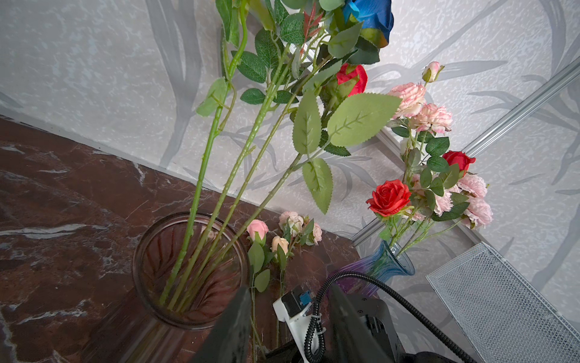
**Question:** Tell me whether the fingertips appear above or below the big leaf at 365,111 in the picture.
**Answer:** below

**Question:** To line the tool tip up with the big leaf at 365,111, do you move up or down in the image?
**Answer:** up

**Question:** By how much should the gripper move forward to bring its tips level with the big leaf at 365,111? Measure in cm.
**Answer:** 13.9 centimetres

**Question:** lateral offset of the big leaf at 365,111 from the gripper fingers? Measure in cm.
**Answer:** right 7.6 centimetres

